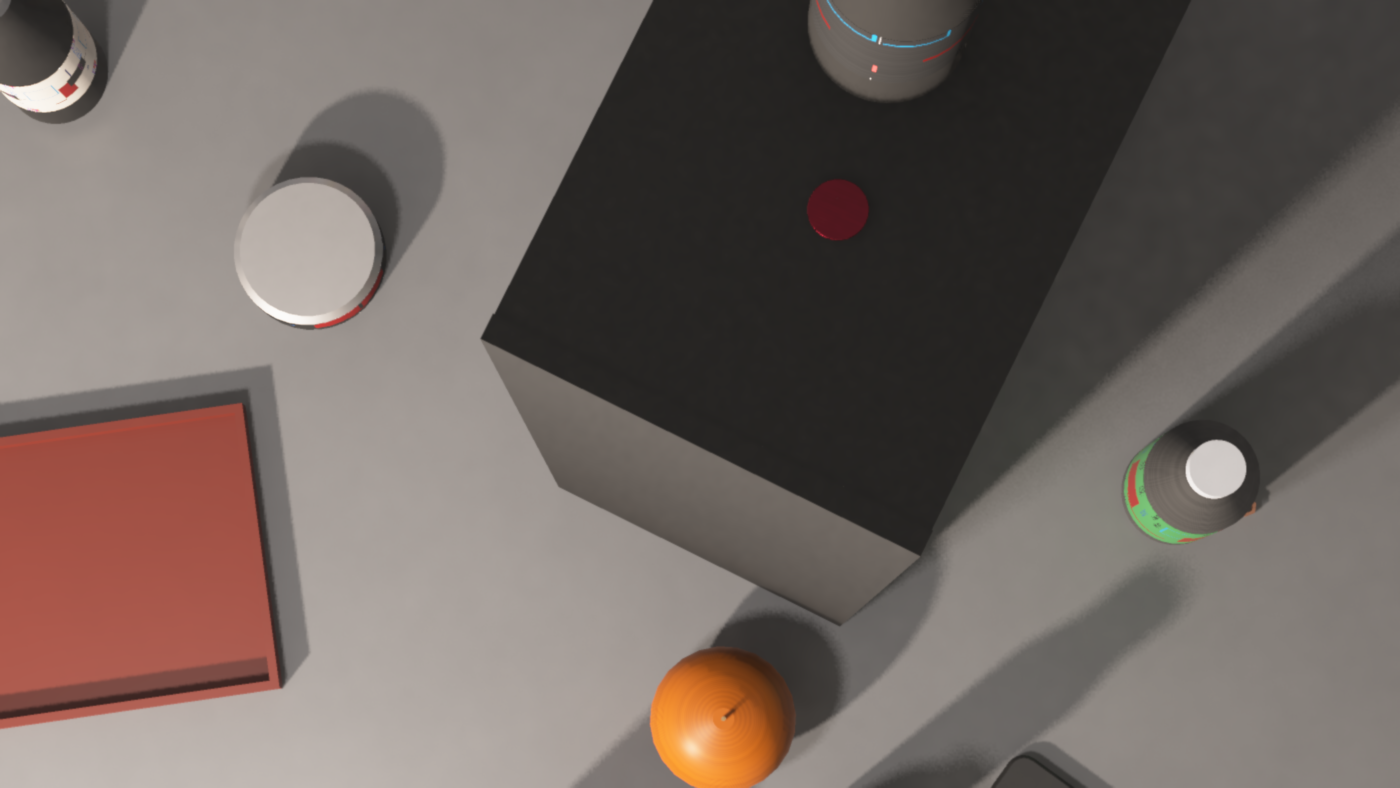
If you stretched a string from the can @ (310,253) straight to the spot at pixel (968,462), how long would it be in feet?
About 1.3 feet.
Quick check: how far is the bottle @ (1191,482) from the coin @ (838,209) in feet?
About 2.0 feet.
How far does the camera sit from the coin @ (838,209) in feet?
About 4.3 feet.
